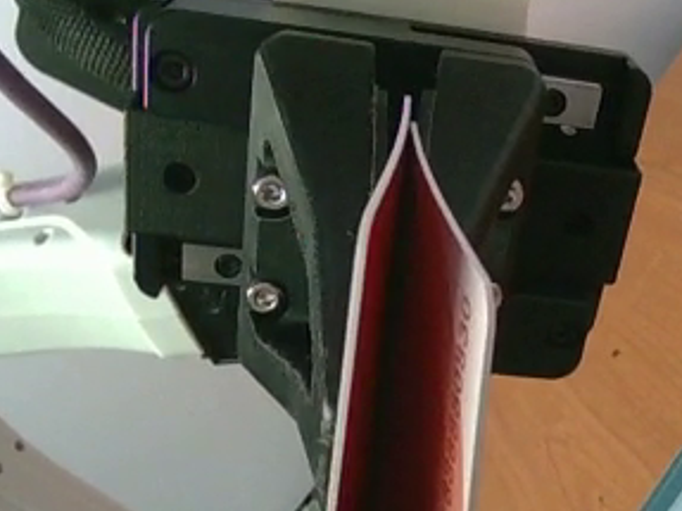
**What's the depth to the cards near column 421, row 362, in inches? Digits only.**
3.4

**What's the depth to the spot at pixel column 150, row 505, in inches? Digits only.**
34.8

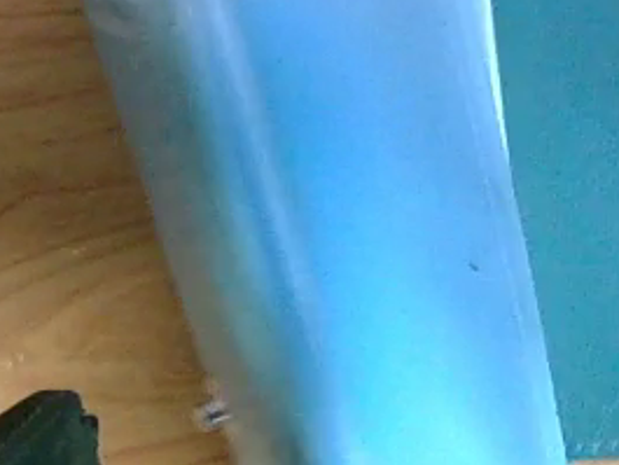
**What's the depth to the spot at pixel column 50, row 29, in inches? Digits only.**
5.3

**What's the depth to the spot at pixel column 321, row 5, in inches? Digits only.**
3.6

